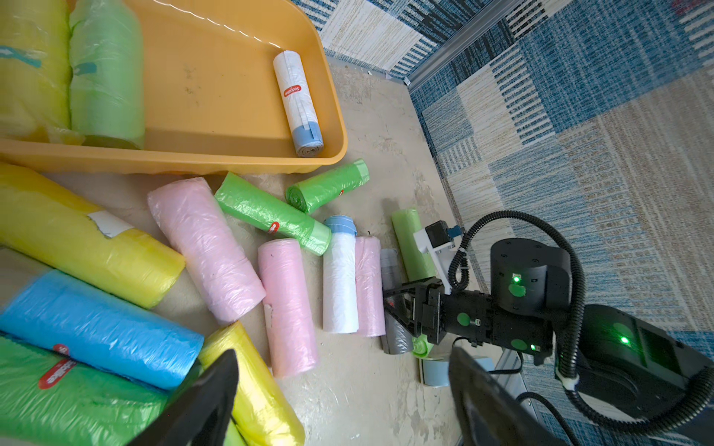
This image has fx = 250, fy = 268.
Tell me which way, left or right, the TCP should go for the pale green roll at [105, 42].
Options: right | left
Answer: left
Relative to the TCP, is the orange storage box at [216, 121] off to the right?
Options: No | Yes
Answer: No
How far past the fingertips, in the pointing direction, is the orange storage box at [216, 121]?
Options: 70 mm | 516 mm | 136 mm | 265 mm
Answer: 265 mm
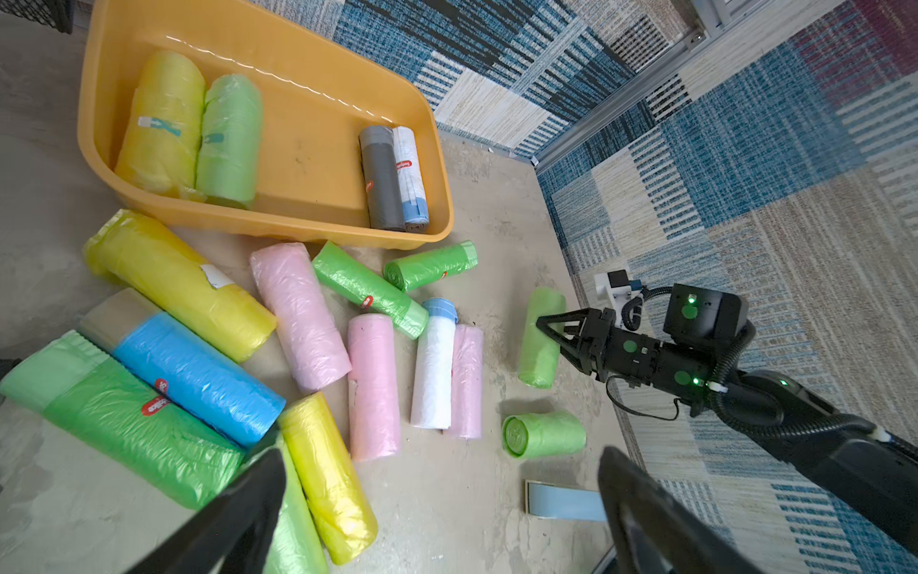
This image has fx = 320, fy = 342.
Tell me which way, left or right, the TCP should go for the pale green roll at [234, 112].
Options: left | right
Answer: left
Relative to the TCP, is the grey roll at [377, 152] off to the right?
Options: Yes | No
Answer: No
How far past the fingertips, in the pointing direction, is the grey roll at [377, 152]?
Options: 835 mm | 390 mm | 1790 mm | 3834 mm
Answer: 390 mm
